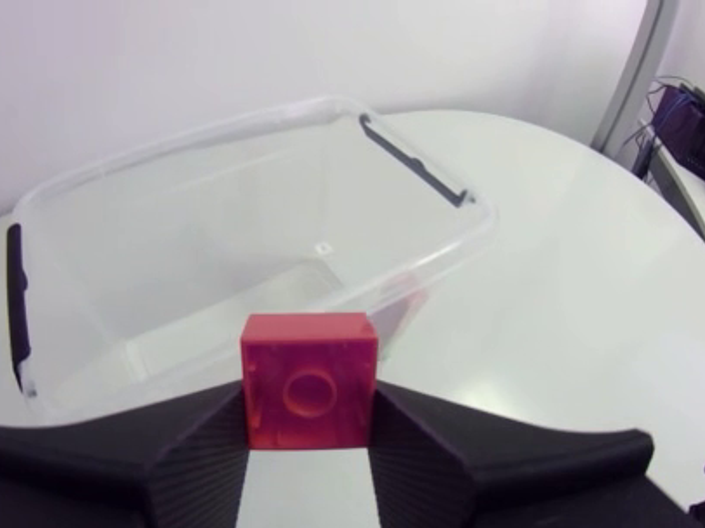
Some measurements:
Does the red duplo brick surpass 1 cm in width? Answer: Yes
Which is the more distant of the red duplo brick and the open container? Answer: open container
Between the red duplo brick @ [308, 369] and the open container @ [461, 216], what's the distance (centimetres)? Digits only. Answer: 20.0
